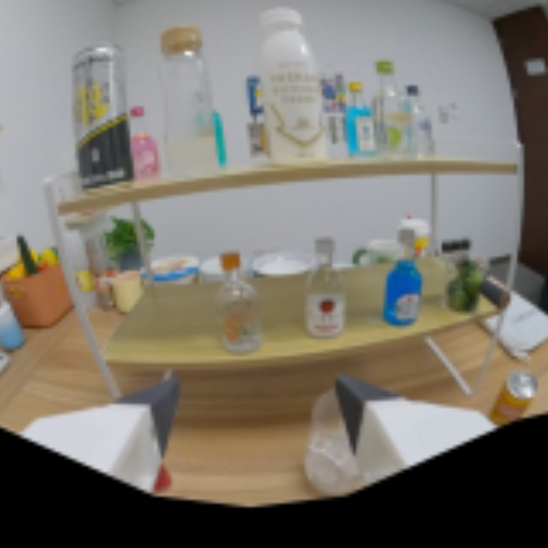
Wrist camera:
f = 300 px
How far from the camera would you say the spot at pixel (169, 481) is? 27.6 cm.
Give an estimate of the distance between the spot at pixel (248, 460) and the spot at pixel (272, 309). 19.9 cm.
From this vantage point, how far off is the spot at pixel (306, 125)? 21.6 cm.
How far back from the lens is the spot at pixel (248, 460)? 32.2 cm.
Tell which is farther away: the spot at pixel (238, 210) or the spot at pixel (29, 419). The spot at pixel (238, 210).
